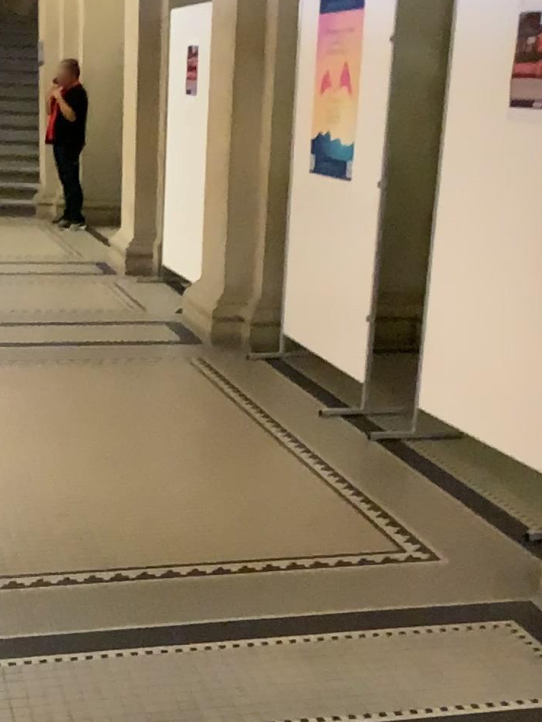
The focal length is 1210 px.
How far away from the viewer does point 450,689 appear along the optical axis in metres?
3.04

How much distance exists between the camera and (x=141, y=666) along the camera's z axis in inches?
121

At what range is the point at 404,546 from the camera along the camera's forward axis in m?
3.92

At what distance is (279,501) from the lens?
4308 millimetres

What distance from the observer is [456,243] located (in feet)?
16.3

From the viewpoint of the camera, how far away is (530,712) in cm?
294

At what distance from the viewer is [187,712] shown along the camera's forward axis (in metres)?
2.84

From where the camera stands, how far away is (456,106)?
4919 millimetres

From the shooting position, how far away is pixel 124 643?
319 cm

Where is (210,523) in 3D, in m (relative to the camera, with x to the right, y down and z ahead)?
(-0.20, 0.55, 4.05)
